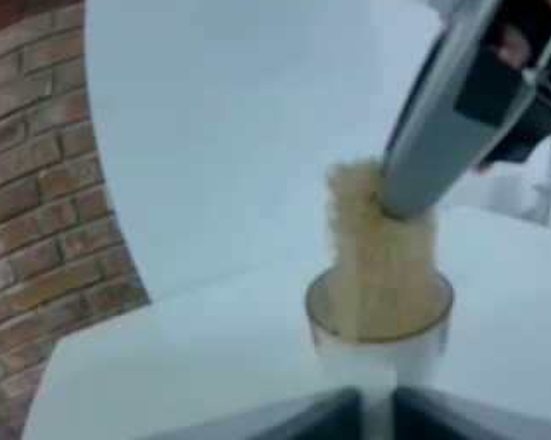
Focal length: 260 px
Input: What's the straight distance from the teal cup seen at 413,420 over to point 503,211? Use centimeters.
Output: not in this picture
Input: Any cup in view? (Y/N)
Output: Y
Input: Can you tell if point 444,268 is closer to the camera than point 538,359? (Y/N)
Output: N
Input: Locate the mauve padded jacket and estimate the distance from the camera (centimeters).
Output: mauve padded jacket not found
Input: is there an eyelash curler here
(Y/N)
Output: N
